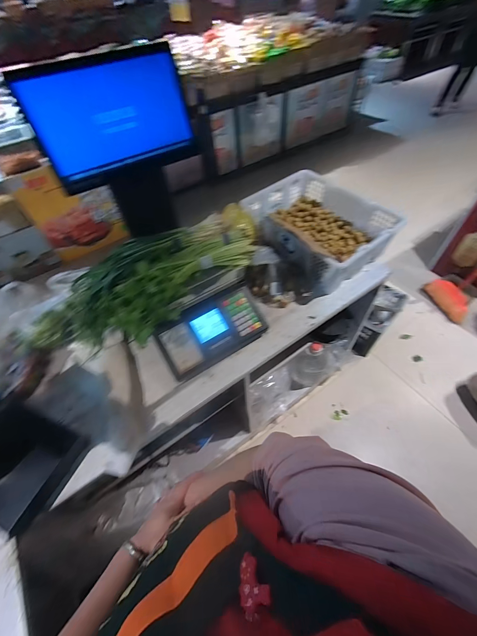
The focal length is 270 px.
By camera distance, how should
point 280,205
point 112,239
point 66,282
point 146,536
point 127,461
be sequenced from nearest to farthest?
1. point 146,536
2. point 127,461
3. point 66,282
4. point 280,205
5. point 112,239

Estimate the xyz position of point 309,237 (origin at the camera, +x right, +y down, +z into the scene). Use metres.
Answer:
(0.267, -0.303, 1.025)

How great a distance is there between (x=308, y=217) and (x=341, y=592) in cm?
109.9

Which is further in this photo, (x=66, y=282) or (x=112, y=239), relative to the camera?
(x=112, y=239)

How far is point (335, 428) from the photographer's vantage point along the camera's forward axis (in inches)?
55.96

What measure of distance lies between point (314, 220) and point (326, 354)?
1.937 ft

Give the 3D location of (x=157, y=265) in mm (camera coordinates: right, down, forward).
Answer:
(-222, -143, 745)

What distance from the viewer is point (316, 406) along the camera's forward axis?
146.4cm

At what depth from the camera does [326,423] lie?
56.48 inches

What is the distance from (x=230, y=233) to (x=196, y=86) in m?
2.155

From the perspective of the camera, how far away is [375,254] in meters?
0.954

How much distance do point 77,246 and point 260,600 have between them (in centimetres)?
252.2

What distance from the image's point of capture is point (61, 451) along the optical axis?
63.7 centimetres

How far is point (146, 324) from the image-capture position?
2.317 ft

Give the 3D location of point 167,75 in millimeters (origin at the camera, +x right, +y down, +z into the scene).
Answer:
(-168, -575, 647)

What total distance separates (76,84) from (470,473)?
1.993m

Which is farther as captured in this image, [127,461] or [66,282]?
[66,282]

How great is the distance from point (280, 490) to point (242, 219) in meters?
0.850

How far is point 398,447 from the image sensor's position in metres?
1.342

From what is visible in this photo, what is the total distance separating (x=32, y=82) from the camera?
54.3 cm

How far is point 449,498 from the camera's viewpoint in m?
1.251

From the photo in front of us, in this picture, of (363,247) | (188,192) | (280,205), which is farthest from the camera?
(188,192)

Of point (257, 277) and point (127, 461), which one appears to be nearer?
point (127, 461)
